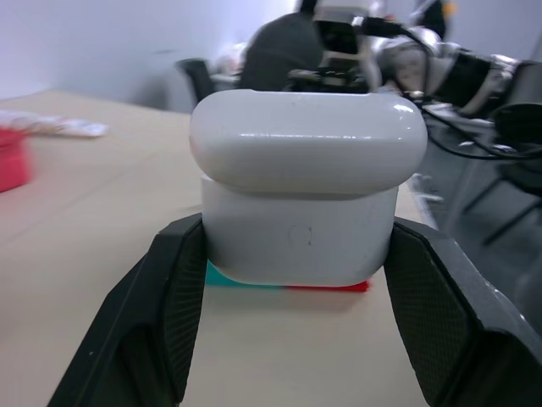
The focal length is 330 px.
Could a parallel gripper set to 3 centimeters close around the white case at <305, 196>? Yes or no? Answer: no
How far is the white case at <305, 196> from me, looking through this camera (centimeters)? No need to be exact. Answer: about 8 centimeters
